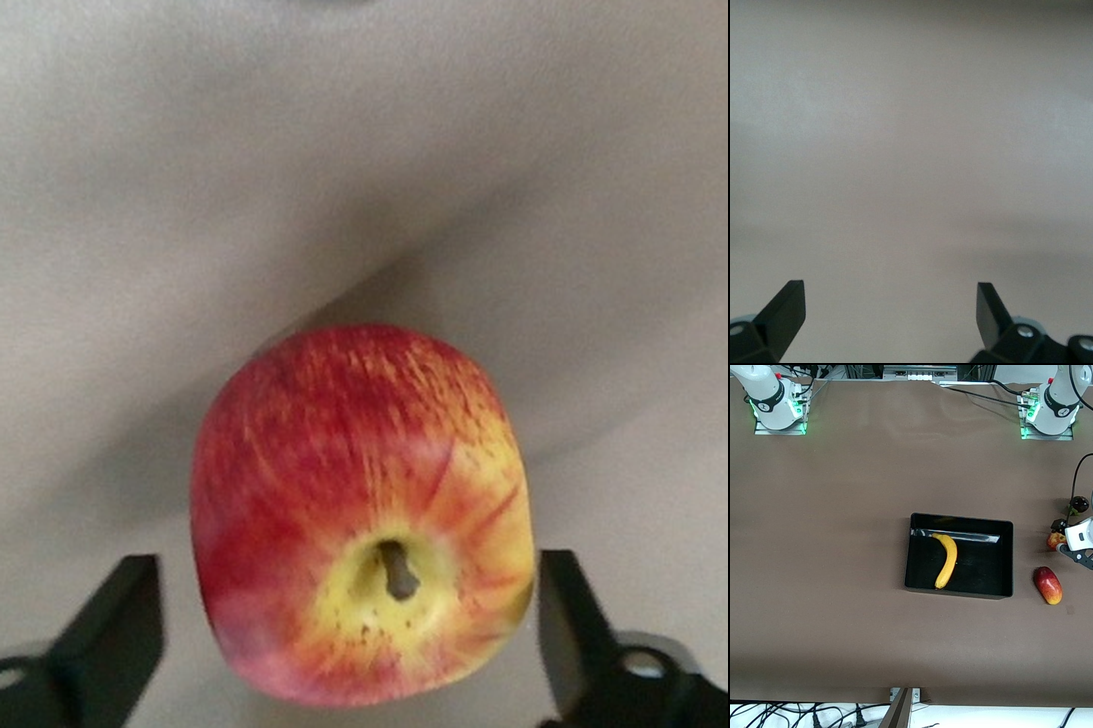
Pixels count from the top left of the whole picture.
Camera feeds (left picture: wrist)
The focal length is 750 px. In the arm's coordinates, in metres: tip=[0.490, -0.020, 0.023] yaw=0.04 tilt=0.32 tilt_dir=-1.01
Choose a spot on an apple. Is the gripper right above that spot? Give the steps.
Apple: pixel (360, 512)
Where the gripper would land: (352, 579)
Gap right in the image ≈ 0.000 m
Gap up in the image ≈ 0.037 m
Image right, in the arm's axes = (cos(yaw), sin(yaw)) = (cos(0.04), sin(0.04)) = (0.999, 0.040)
Image up, in the arm's axes = (-sin(yaw), cos(yaw)) = (-0.040, 0.999)
Move = gap right * image right + gap up * image up = 0.000 * (0.999, 0.040) + 0.037 * (-0.040, 0.999) = (-0.001, 0.037) m
Target = tip + move = (0.490, -0.020) + (-0.001, 0.037) = (0.489, 0.017) m
Length of the move = sqrt((-0.001)^2 + 0.037^2) = 0.037 m
Lined up (within 0.02 m)? 0.037 >= 0.02, so no
